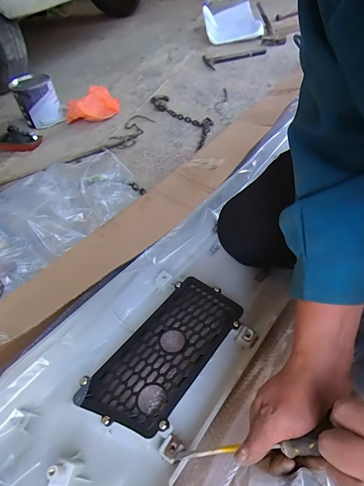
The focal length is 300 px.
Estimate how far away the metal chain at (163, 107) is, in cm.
111.1
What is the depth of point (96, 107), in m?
1.137
